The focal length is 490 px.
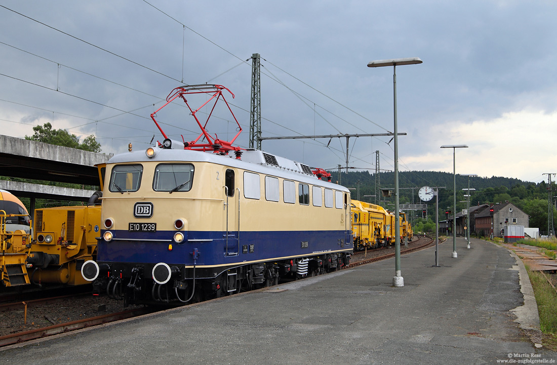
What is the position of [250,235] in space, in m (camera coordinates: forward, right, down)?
(11.98, -0.68, 1.29)

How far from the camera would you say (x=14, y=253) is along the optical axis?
42.7 feet

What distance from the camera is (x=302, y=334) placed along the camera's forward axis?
25.0 ft

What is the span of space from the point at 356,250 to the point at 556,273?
14.7 meters

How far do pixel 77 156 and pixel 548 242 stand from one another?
48.8 metres

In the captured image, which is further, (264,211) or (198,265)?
(264,211)

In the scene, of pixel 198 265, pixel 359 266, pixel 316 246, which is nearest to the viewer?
pixel 198 265

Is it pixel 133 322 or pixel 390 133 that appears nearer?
pixel 133 322

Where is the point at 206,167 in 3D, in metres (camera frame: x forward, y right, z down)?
(10.48, -1.52, -0.32)

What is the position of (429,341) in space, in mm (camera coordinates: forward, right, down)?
(7281, 2228, 2351)

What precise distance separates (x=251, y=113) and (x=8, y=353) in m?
16.2

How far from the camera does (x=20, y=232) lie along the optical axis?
13.2 m

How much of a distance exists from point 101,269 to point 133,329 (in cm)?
324

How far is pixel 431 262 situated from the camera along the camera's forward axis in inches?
910

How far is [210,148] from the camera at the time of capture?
12375 mm

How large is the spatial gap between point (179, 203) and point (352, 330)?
4460 mm

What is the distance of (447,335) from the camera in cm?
774

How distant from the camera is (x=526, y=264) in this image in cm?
2505

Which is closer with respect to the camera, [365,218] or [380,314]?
[380,314]

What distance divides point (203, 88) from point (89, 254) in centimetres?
574

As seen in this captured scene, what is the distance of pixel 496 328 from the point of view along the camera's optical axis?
326 inches

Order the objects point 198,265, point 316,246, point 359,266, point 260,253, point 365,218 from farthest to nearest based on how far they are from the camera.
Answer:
1. point 365,218
2. point 359,266
3. point 316,246
4. point 260,253
5. point 198,265

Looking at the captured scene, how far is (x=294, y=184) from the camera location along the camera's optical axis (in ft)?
48.3
